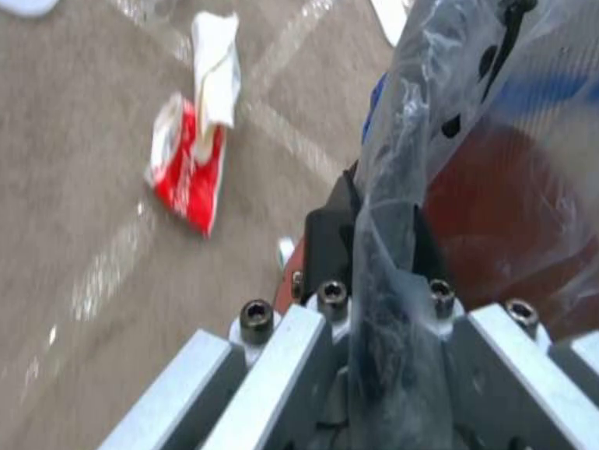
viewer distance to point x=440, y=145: 12.7 centimeters
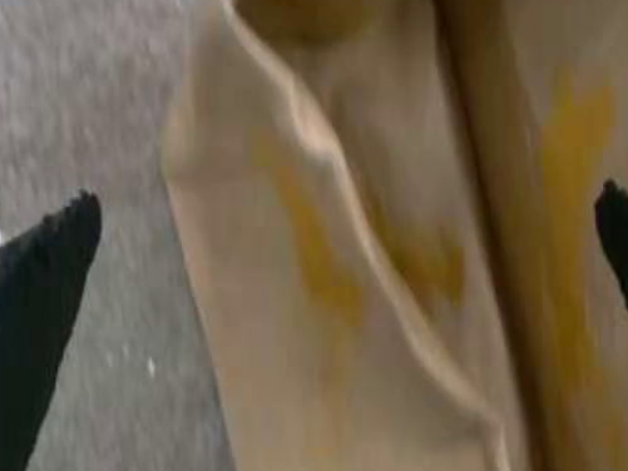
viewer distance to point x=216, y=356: 17.0 centimeters
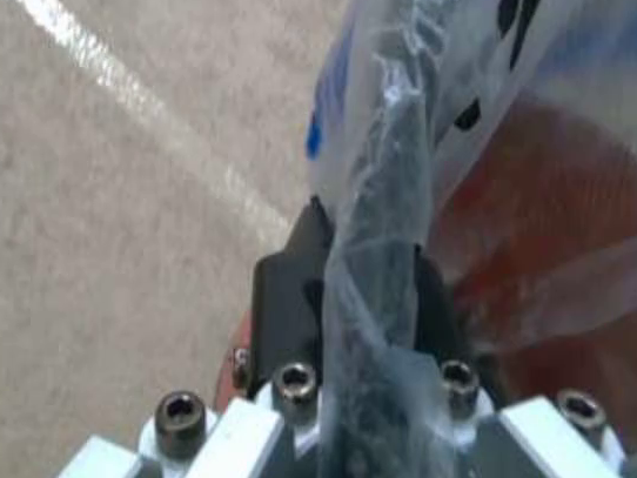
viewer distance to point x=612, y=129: 18.3 centimeters
